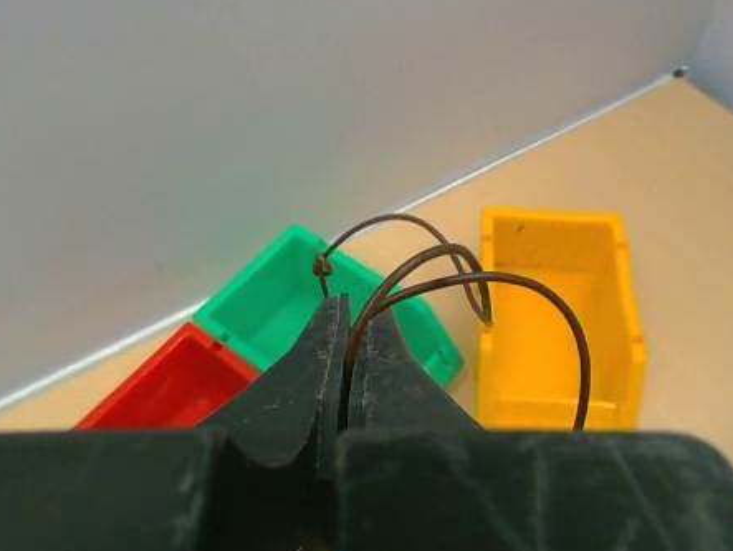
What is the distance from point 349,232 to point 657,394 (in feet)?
1.01

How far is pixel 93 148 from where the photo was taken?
1.424ft

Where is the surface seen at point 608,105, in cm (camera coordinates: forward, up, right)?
(73.4, 19.8, 28.1)

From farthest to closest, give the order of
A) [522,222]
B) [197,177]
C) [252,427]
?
[522,222] → [197,177] → [252,427]

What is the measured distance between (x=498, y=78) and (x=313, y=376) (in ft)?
1.83

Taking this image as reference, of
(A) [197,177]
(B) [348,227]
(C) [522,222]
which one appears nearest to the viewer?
(A) [197,177]

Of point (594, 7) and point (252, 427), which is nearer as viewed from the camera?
point (252, 427)

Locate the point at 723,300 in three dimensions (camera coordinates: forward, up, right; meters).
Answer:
(0.580, -0.023, 0.326)

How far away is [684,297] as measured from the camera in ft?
1.91

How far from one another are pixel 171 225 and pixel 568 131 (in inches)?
17.54

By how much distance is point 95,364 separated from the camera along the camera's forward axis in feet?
1.89

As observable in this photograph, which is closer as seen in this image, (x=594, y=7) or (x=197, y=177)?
(x=197, y=177)

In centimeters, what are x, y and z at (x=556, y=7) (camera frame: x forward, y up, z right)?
(57.3, 24.5, 17.4)

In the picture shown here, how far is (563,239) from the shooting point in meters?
0.56

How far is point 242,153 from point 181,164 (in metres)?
0.05

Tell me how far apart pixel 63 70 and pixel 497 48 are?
0.36 m

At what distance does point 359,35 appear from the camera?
481 mm

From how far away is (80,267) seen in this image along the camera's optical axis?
19.84 inches

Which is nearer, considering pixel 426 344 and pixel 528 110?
pixel 426 344

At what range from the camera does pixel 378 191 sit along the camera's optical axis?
0.63 metres

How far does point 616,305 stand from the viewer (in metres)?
0.51

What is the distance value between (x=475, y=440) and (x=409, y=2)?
498mm

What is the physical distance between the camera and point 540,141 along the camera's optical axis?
707 millimetres
